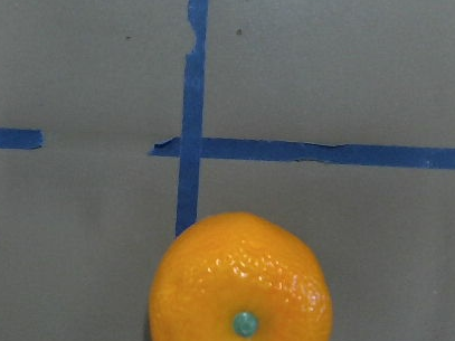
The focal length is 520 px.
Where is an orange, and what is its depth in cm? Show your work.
Position in the image: (242, 313)
Edges: (150, 297), (329, 297)
Size in pixels = 329 - 150 = 179 px
True size: about 6.8 cm
Depth = focal length * true size / size in pixels = 520 * 6.8 / 179 = 19.8 cm
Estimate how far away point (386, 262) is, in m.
0.240
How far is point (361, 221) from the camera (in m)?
0.242
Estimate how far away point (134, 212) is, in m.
0.246
